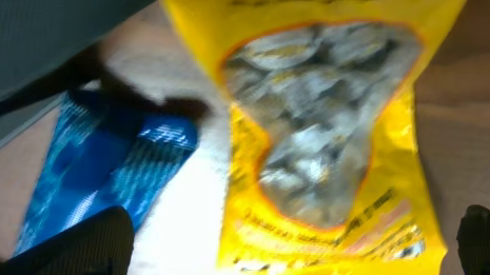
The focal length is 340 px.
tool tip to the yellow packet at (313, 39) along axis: 45 mm
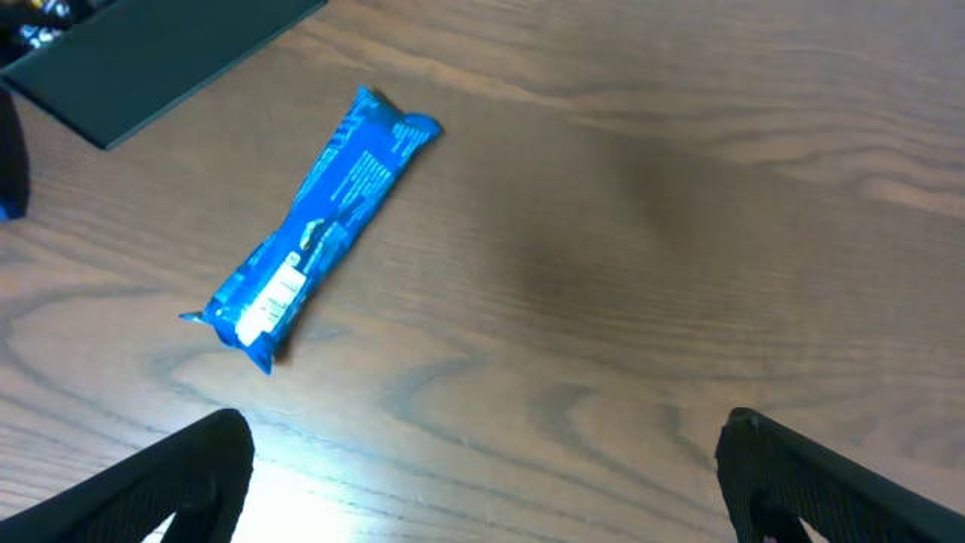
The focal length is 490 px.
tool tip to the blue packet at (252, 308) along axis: 161 mm
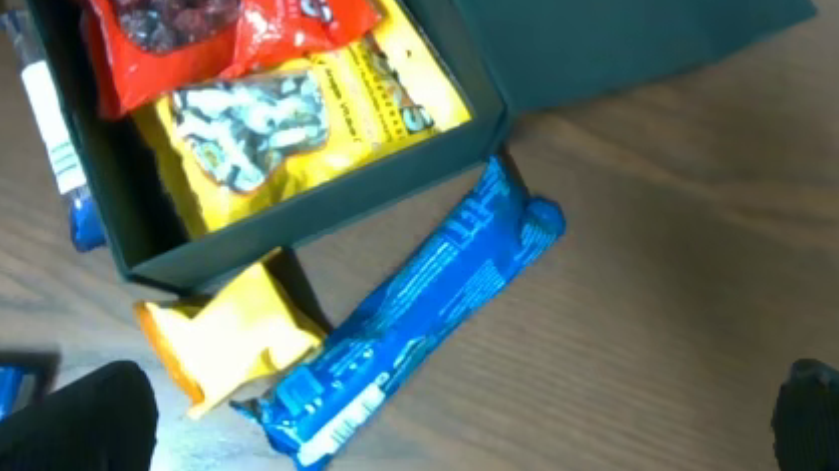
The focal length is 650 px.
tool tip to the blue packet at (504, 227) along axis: 207 mm
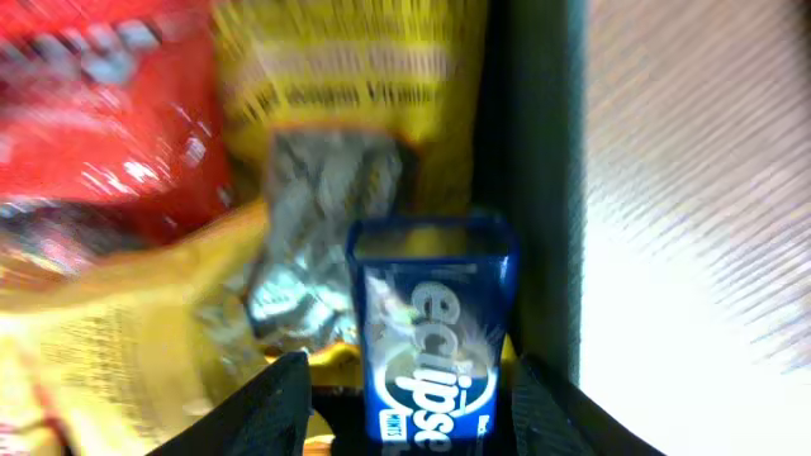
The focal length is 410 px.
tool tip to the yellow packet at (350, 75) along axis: 39 mm
